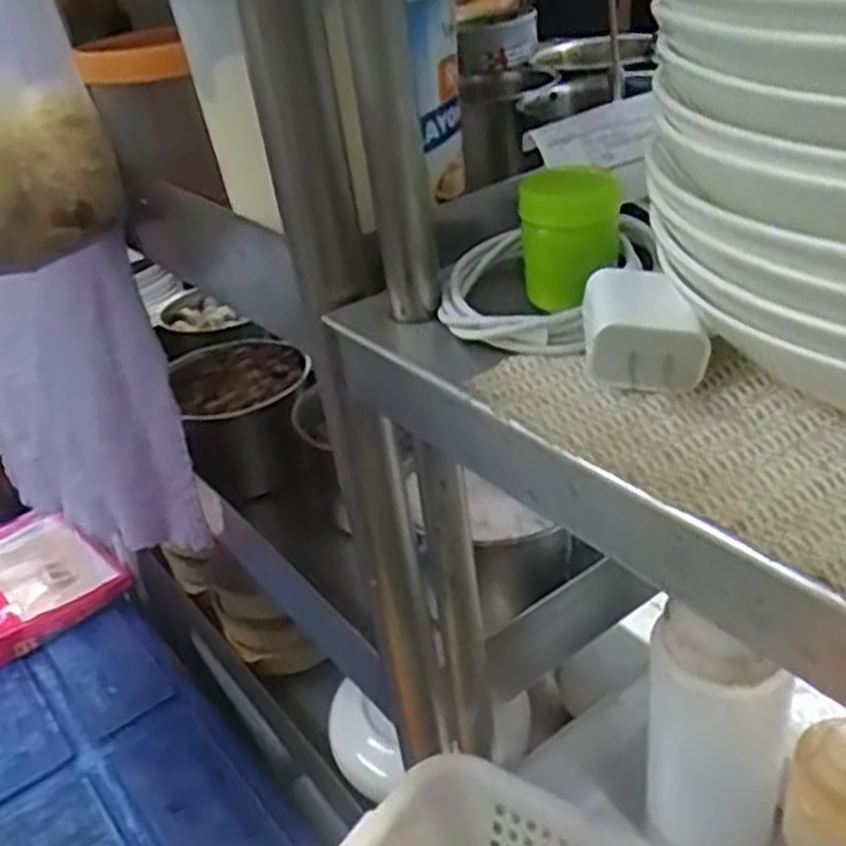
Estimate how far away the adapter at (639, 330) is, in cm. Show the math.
Edge pixels: (584, 332), (707, 332)
Real size ≈ 4.7 cm
Size in pixels = 707 − 584 = 123 px
Focal length ≈ 890 px
Depth = focal length × real size / size in pixels = 890 × 4.7 / 123 = 34.0 cm
